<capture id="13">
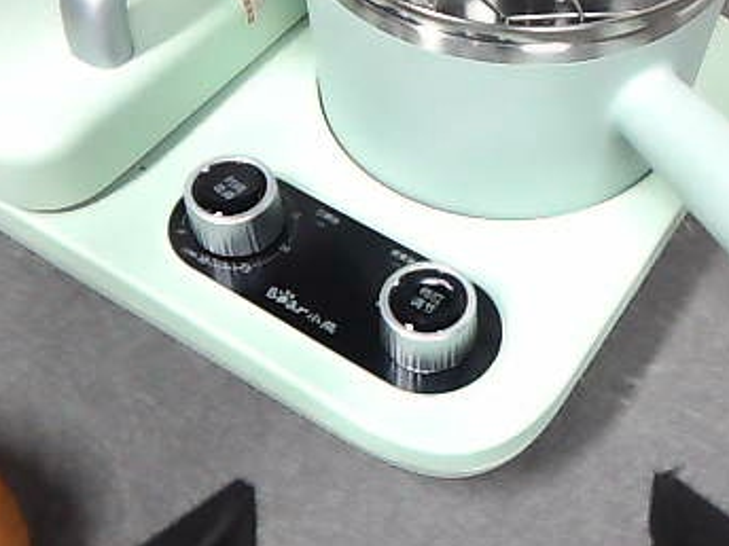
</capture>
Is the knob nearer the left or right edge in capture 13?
left
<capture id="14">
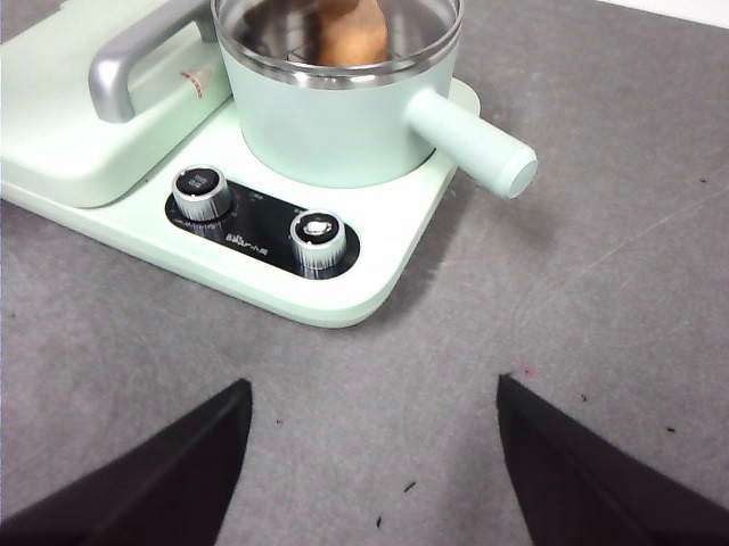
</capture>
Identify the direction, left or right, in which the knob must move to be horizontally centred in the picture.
right
